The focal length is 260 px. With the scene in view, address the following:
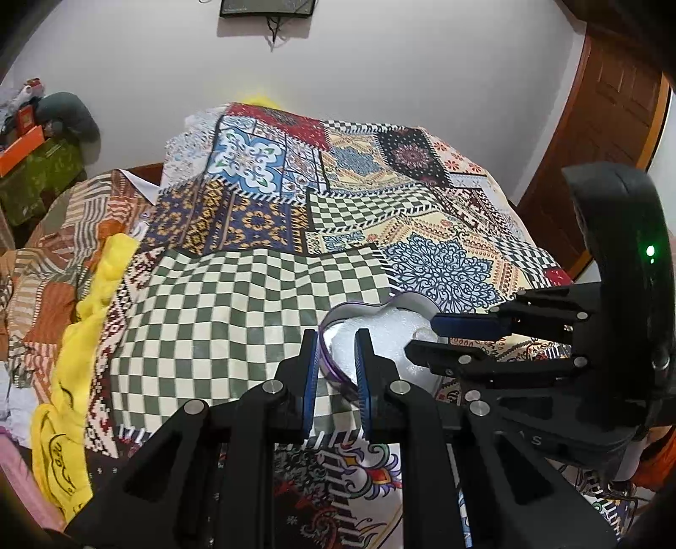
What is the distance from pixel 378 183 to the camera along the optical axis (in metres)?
0.476

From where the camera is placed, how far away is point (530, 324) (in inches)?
4.96

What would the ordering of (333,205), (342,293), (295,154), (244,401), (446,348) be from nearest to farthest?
1. (244,401)
2. (446,348)
3. (342,293)
4. (333,205)
5. (295,154)

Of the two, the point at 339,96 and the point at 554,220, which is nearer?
the point at 339,96

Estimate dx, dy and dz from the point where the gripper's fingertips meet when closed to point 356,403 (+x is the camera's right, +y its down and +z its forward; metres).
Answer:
(0.014, 0.063, 0.046)

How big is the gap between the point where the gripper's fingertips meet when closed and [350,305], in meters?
0.068

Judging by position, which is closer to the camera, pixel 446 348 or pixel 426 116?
pixel 446 348

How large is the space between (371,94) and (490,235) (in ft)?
3.686

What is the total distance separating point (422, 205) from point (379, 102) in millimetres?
1113

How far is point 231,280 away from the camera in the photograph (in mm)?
218

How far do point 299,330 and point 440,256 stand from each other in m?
0.179

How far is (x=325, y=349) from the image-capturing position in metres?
0.178

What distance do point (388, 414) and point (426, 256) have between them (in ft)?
0.772

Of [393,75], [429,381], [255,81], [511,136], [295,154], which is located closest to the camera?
[429,381]

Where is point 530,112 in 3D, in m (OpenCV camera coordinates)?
(1.397, -1.162, 1.221)

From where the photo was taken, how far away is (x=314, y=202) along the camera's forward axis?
1.299 feet

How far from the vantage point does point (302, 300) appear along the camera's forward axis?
8.76 inches

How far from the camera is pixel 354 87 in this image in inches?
41.45

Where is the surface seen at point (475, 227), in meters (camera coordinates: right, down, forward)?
(0.220, -0.072, 0.375)

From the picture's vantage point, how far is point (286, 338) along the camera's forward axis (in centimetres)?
19.7

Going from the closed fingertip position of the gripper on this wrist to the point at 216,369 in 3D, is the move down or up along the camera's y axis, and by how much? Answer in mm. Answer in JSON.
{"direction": "down", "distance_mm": 36}

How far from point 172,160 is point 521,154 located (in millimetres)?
2210

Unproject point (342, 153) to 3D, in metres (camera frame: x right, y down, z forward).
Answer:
(0.009, -0.267, 0.545)

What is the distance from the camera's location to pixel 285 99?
102.9 cm

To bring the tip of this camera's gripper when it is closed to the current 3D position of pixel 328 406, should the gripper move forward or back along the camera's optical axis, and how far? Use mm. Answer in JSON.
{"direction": "forward", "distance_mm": 42}

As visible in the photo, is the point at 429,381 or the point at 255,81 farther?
the point at 255,81

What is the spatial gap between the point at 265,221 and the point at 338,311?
198 mm
